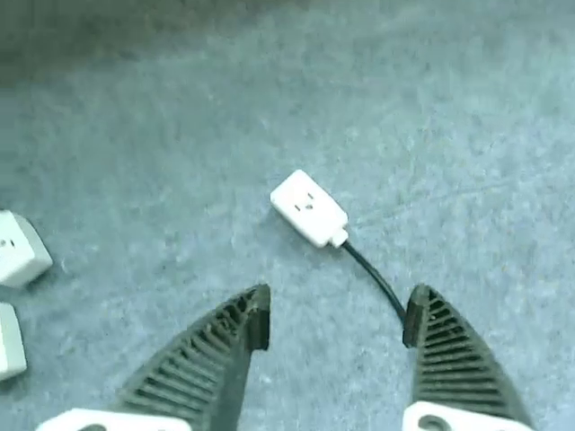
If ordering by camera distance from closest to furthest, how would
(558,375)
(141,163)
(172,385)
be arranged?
(172,385) → (558,375) → (141,163)

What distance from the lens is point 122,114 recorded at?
34.0cm

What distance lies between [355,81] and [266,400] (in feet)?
0.837

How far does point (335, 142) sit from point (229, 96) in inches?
3.86

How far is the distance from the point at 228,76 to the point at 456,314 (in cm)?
29.8

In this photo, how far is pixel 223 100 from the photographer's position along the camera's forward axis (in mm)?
339

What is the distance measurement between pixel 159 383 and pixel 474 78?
33.9cm

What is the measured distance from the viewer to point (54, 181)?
1.062ft

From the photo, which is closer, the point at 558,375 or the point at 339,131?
the point at 558,375

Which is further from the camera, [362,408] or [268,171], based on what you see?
[268,171]

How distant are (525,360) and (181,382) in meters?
0.262

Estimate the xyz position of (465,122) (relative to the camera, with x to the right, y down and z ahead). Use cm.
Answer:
(13.2, -7.4, 32.3)

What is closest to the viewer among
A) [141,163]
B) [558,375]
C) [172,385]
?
[172,385]

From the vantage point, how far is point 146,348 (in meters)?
0.283

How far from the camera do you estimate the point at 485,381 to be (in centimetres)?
8.6

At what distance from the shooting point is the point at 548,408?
0.856 feet

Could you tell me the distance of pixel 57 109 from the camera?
34.4 centimetres

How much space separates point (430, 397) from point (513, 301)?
0.763ft

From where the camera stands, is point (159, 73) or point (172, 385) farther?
point (159, 73)

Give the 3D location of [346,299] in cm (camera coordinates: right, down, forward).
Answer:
(3.3, 5.9, 28.6)

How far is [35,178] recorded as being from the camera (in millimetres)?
326

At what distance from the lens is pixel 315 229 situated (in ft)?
0.903

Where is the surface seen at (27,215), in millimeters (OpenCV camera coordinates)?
(-211, 0, 316)
